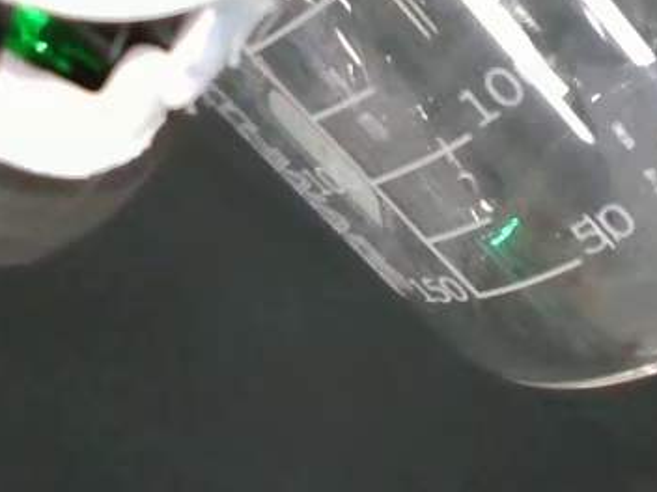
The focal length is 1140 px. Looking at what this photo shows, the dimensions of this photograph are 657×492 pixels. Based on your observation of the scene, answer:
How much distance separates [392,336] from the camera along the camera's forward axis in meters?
0.299

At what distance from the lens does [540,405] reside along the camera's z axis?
12.58 inches

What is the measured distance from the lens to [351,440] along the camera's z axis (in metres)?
0.290

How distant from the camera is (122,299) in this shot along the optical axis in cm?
26.4

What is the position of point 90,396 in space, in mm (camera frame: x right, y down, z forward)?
(-55, 35, 258)

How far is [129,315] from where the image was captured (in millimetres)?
264

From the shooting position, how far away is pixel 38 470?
0.821 ft

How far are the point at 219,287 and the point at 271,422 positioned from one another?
36 millimetres

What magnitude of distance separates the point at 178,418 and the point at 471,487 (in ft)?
0.285

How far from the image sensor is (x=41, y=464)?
251 mm

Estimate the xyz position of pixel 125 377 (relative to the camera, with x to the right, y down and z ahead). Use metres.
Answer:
(-0.047, 0.031, 0.262)

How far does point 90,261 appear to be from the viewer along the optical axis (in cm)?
26.1

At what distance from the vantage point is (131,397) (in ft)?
0.862

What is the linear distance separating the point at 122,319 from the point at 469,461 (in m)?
0.105

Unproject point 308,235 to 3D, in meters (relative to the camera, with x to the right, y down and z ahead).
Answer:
(-0.005, -0.003, 0.289)
